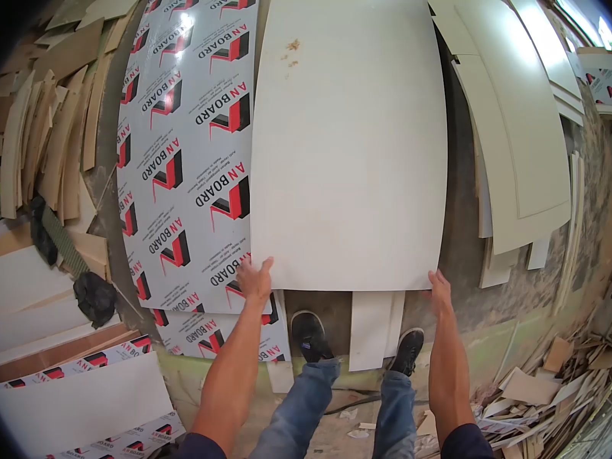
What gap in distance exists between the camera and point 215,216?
60.9 centimetres

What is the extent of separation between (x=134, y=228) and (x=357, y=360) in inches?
33.74

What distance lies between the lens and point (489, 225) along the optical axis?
0.505 metres

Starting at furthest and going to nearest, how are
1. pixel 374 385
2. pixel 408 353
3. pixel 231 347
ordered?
1. pixel 374 385
2. pixel 408 353
3. pixel 231 347

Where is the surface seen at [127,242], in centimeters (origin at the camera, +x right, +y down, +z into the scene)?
(-60.3, 3.3, 63.0)

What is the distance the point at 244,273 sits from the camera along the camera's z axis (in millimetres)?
548

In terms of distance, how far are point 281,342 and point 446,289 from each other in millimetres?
517

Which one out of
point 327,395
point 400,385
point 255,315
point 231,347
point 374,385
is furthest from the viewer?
point 374,385

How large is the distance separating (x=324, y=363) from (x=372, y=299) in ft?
0.794

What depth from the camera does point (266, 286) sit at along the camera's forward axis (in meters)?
0.506

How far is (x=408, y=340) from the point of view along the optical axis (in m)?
0.686

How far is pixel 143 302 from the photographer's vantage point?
671 mm

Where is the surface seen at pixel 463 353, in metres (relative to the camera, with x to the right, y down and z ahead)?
(0.299, 0.234, 0.331)

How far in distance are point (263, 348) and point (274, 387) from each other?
20.3 centimetres

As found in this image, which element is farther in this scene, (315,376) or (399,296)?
(399,296)

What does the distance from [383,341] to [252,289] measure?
1.585 ft

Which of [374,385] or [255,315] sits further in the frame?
[374,385]

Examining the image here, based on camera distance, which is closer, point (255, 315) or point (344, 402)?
point (255, 315)

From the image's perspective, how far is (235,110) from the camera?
552 millimetres

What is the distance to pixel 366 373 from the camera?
0.743 metres

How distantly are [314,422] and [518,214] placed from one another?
2.574ft

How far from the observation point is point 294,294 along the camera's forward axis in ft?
2.294

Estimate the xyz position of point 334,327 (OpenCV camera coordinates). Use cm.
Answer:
(8.9, 31.5, 71.2)
